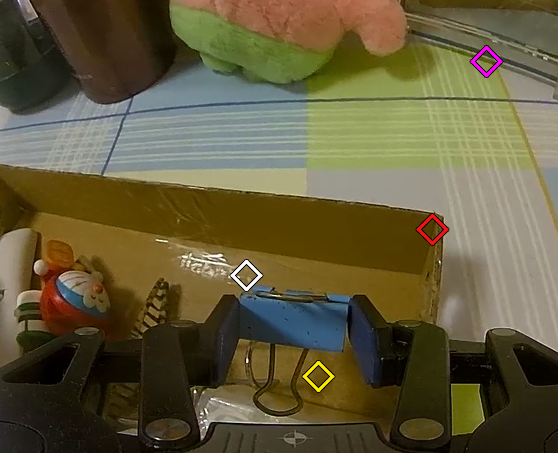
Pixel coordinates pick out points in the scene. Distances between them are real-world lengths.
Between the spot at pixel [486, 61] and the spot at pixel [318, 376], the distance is 30 cm.
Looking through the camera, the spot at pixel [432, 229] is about 20 cm away.
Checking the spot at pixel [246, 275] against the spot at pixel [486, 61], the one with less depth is the spot at pixel [246, 275].
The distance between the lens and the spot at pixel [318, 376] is 23 cm.
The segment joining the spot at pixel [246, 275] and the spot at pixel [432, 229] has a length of 12 cm.
